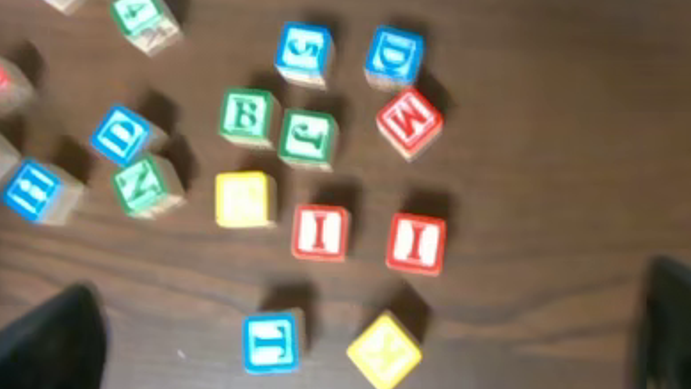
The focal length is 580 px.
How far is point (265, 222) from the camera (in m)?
0.35
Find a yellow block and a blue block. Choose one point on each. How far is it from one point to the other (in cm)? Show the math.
Yellow block: pixel (242, 185), depth ≈ 35.1 cm
Blue block: pixel (269, 327), depth ≈ 33.0 cm
Difference across the image ≈ 8.1 cm
Depth difference = 35.1 - 33.0 = 2.1 cm
Distance = √(difference across the image² + depth difference²) = √(8.1² + 2.1²) = 8.4 cm
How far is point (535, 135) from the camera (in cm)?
37.2
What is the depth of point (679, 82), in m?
0.37
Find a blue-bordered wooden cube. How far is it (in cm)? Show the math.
Location: (304, 54)
Edges: (298, 84), (311, 25)
Apparent span = √((311 - 298)² + (84 - 25)²) = 60 px
Physical span ≈ 3.9 cm
Depth = focal length · physical span / apparent span = 580 · 3.9 / 60 = 37.7 cm
